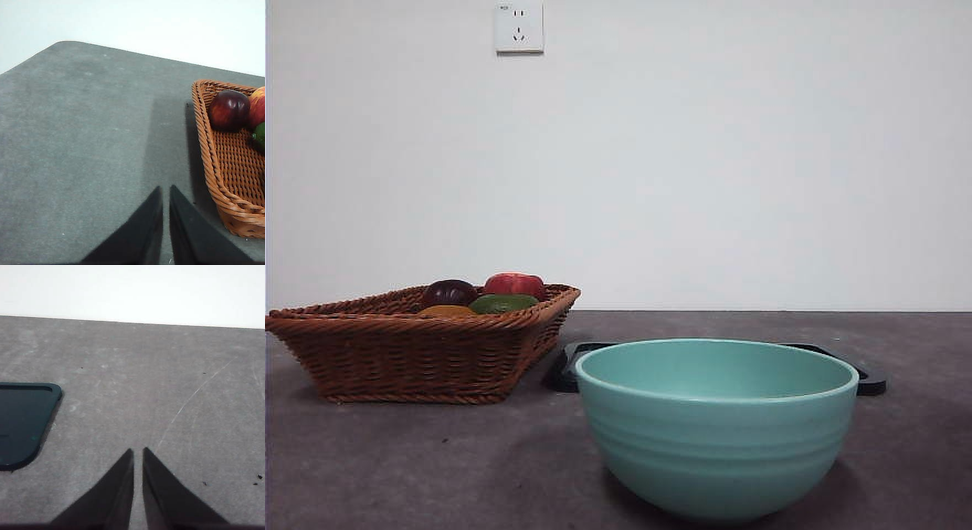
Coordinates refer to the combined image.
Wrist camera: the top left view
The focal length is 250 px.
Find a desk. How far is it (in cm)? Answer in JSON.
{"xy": [74, 138], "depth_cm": 32.6}
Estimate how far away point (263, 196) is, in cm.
28.9
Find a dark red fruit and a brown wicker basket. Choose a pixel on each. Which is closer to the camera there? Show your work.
Dark red fruit: pixel (228, 110), depth ≈ 36.6 cm
Brown wicker basket: pixel (235, 203), depth ≈ 20.3 cm
Comparison: 20.3 < 36.6
Closer to the camera: brown wicker basket
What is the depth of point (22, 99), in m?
0.381
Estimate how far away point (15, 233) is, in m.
0.207
